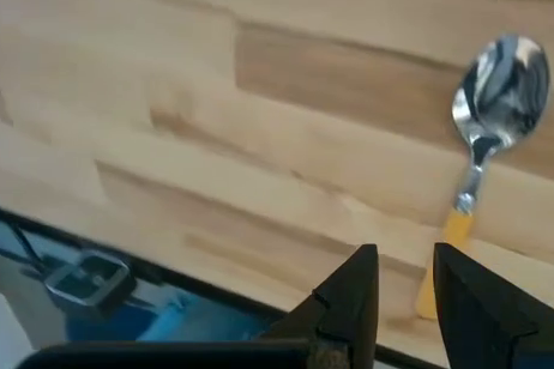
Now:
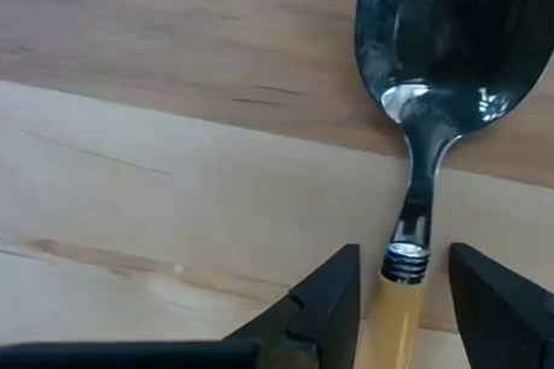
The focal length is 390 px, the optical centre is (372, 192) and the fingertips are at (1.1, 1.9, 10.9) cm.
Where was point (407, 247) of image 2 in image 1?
[465, 195]
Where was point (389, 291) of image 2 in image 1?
[453, 214]
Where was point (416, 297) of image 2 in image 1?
[468, 220]
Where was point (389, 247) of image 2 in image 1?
[456, 194]
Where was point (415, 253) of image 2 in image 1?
[469, 199]
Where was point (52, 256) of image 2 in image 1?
[299, 180]
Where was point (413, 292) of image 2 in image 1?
[466, 218]
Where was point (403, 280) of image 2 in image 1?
[461, 211]
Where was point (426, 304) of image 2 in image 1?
[472, 227]
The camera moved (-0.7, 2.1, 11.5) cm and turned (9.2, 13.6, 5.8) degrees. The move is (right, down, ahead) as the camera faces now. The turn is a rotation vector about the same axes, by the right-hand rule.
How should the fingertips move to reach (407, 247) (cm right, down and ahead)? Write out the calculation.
Match in image 1: (465, 195)
Lens distortion: small
With the camera's turn undone = (465, 195) rotated by (-9.2, -13.6, -5.8) degrees = (374, 253)
Shift in x = 374 - 407 = -33 px
Pixels from centre = 374 - 372 = 2 px
Depth = (focal length * move right - pixels from centre * move ahead) / shift = (390 * (-0.7) - 2 * 11.5) / (-33) = (-273 - 23) / (-33) = -296 / (-33) = 9.0 cm
Right of the camera = (x - centre x) * depth / focal length = (407 - 372) * 9.0 / 390 = 0.8 cm
Down from the camera = (y - centre y) * depth / focal length = (247 - 192) * 9.0 / 390 = 1.3 cm
Offset = (right, down, depth) - fingertips = (0.8, 1.3, 9.0) - (1.1, 1.9, 10.9) = (-0.3, -0.6, -1.9) cm
Between the fingers? maybe
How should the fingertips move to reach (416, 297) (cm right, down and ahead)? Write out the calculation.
Match in image 1: (468, 220)
Lens distortion: small
With the camera's turn undone = (468, 220) rotated by (-9.2, -13.6, -5.8) degrees = (380, 277)
Shift in x = 380 - 416 = -36 px
Pixels from centre = 380 - 372 = 8 px
Depth = (focal length * move right - pixels from centre * move ahead) / shift = (390 * (-0.7) - 8 * 11.5) / (-36) = (-273 - 92) / (-36) = -365 / (-36) = 10.1 cm
Right of the camera = (x - centre x) * depth / focal length = (416 - 372) * 10.1 / 390 = 1.1 cm
Down from the camera = (y - centre y) * depth / focal length = (297 - 192) * 10.1 / 390 = 2.7 cm
Offset = (right, down, depth) - fingertips = (1.1, 2.7, 10.1) - (1.1, 1.9, 10.9) = (0.0, 0.8, -0.8) cm
Between the fingers? yes
